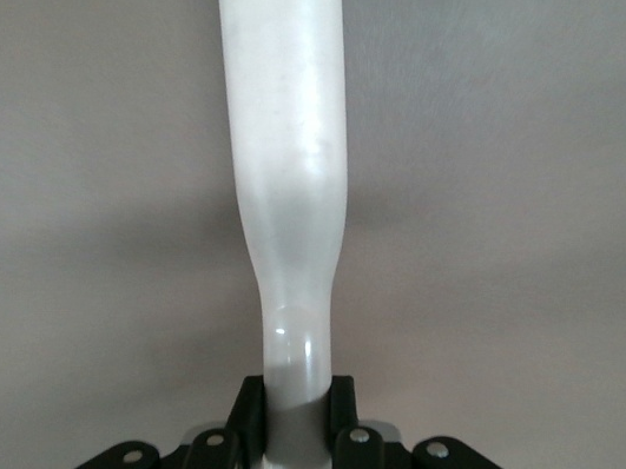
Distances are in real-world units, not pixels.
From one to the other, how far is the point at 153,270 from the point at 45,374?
83 millimetres

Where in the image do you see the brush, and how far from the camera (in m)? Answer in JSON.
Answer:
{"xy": [284, 127], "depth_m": 0.144}

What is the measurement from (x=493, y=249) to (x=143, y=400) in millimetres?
194

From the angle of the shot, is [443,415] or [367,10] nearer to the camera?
[367,10]

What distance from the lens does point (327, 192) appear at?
0.150m

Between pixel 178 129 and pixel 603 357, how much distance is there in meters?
0.238

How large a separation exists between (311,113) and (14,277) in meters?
0.179

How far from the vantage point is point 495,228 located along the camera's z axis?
0.214 metres

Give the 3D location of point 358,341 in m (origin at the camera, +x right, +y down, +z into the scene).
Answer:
(0.023, 0.054, 0.229)

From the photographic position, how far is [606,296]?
0.722 feet

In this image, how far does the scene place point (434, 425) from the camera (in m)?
0.238

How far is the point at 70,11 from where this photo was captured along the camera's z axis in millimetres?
201

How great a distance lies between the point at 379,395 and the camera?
235 millimetres

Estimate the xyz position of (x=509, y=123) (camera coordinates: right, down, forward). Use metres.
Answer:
(0.090, -0.051, 0.204)

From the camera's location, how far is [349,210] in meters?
0.215

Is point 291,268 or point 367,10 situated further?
point 367,10

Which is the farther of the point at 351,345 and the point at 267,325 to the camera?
the point at 351,345

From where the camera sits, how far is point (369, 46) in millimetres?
200
